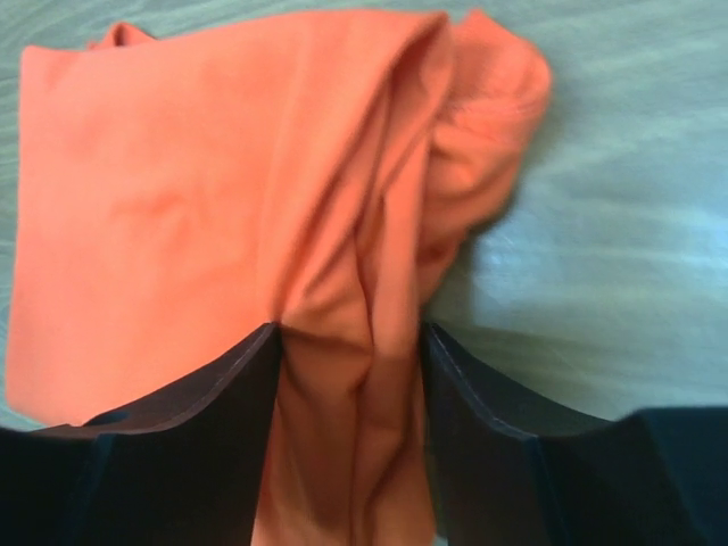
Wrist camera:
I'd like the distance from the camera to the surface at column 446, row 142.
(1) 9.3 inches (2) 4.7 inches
(2) 4.7 inches
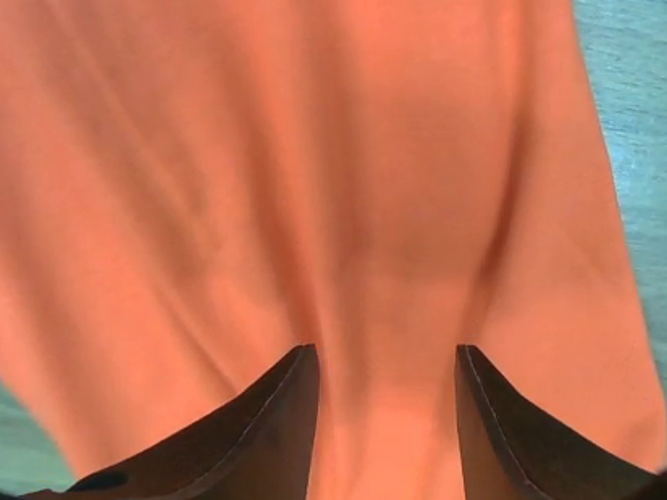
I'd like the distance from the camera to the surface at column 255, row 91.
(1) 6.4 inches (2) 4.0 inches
(1) 6.4 inches
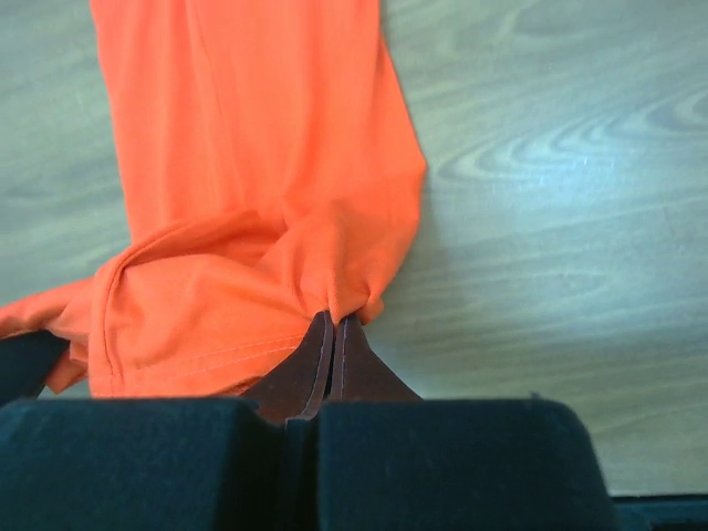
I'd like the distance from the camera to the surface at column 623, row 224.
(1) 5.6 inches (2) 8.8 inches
(2) 8.8 inches
